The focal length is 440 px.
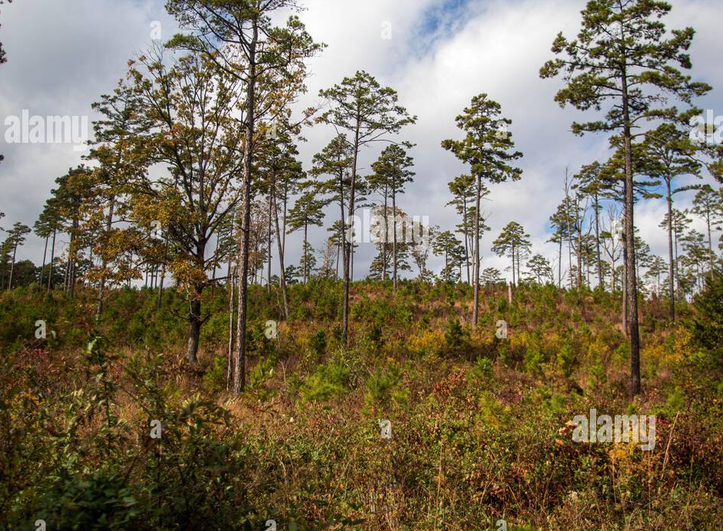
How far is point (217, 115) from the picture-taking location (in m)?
16.6

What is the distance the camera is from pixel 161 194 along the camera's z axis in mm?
15874

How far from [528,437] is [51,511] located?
21.6 feet

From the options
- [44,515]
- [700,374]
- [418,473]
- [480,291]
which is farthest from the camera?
[480,291]

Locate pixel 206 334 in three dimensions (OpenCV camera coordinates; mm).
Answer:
(-6492, 2902, 18862)

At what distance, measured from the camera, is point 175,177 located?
1661 centimetres

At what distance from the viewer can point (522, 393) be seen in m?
11.6

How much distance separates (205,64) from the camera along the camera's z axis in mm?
15893

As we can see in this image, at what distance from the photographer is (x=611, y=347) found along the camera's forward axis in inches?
737

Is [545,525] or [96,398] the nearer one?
[96,398]

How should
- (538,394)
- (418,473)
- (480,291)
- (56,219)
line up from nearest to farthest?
(418,473), (538,394), (480,291), (56,219)

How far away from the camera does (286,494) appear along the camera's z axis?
3543mm

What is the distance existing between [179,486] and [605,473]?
644cm

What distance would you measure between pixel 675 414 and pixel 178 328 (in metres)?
18.8

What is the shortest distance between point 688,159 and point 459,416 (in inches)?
804

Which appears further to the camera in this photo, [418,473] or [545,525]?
[418,473]

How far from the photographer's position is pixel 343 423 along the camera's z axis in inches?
334

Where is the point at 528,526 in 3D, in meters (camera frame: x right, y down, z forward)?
(1.41, 2.20, 3.59)

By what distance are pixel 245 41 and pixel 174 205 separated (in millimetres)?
5789

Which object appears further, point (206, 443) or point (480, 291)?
point (480, 291)

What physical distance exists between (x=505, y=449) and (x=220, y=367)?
1023 cm

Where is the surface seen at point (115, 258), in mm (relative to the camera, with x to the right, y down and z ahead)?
(-8097, -239, 15005)

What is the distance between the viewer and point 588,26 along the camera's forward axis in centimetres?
1511
